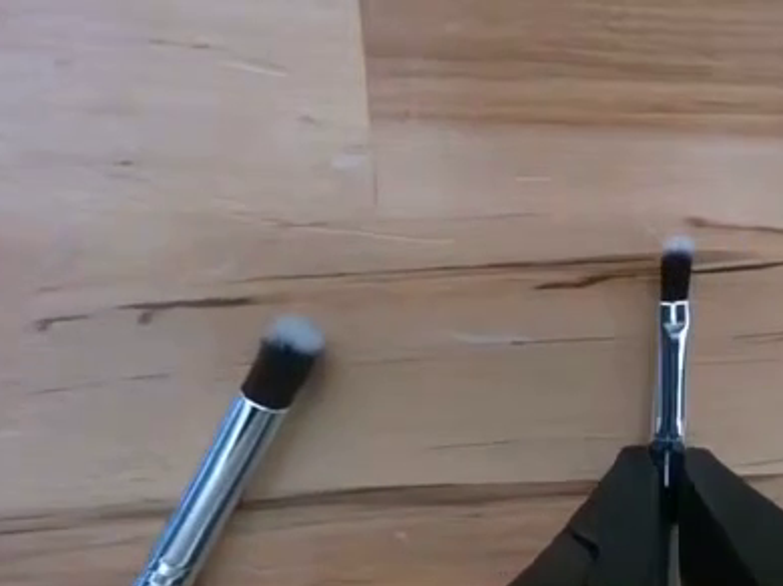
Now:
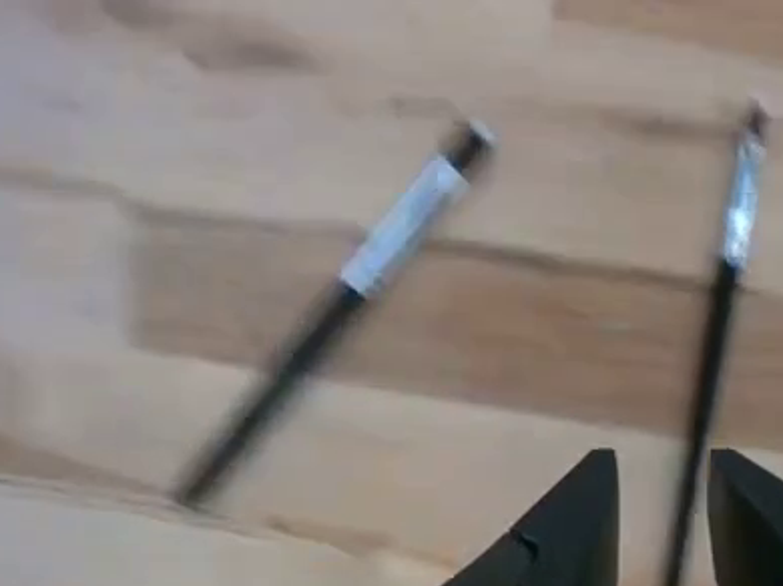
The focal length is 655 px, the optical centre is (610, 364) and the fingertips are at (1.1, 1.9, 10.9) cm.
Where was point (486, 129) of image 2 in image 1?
[310, 331]
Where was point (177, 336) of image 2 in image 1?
out of view
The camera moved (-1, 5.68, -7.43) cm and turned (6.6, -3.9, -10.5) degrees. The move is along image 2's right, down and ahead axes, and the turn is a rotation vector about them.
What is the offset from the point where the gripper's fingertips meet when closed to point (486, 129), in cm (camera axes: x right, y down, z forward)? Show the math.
In image 1: (310, 331)
Lens distortion: small
Without the rotation = (310, 331) rotated by (-6.6, 3.9, 10.5) degrees = (367, 358)
Disparity in y = 358 - 129 = 229 px
Pixels from centre = 358 - 364 = -6 px
Depth = (focal length * move down - pixels from centre * move ahead) / disparity = (655 * 5.68 - (-6) * (-7.43)) / 229 = (3720.4 - 44.58) / 229 = 3675.82 / 229 = 16.1 cm
Right of the camera = (x - centre x) * depth / focal length = (486 - 610) * 16.1 / 655 = -3.0 cm
Down from the camera = (y - centre y) * depth / focal length = (129 - 364) * 16.1 / 655 = -5.8 cm
From the fingertips = (right, down, depth) - fingertips = (-3.0, -5.8, 16.1) - (1.1, 1.9, 10.9) = (-4.1, -7.7, 5.2) cm
Would closing now pinch that exact spot? no
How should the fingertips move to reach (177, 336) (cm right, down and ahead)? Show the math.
In image 1: out of view, so can't triangulate
Depth by eye ~ 17.6 cm
Right of the camera ~ -11.8 cm
Down from the camera ~ -0.8 cm
From the fingertips = (right, down, depth) - fingertips = (-11.8, -0.8, 17.6) - (1.1, 1.9, 10.9) = (-12.9, -2.7, 6.7) cm
Would closing now pinch that exact spot? no
